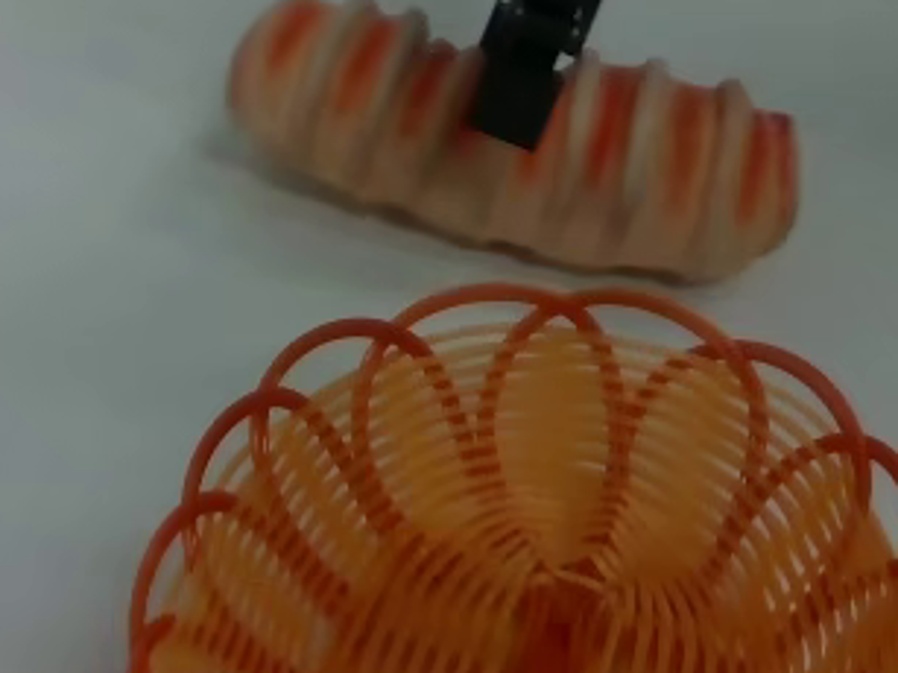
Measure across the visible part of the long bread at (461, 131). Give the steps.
Physical size ~ 13.4 cm
Opposite edges: (229, 79), (794, 207)
Size in pixels = sqrt((794 - 229)**2 + (207 - 79)**2) = 579 px
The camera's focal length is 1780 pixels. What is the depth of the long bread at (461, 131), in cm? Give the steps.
Distance = focal length * physical size / size in pixels = 1780 * 13.4 / 579 = 41.2 cm
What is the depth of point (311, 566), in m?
0.32
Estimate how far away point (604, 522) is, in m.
0.34
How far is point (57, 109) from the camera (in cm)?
46.8
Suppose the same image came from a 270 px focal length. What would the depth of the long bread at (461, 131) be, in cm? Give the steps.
Distance = focal length * physical size / size in pixels = 270 * 13.4 / 579 = 6.2 cm
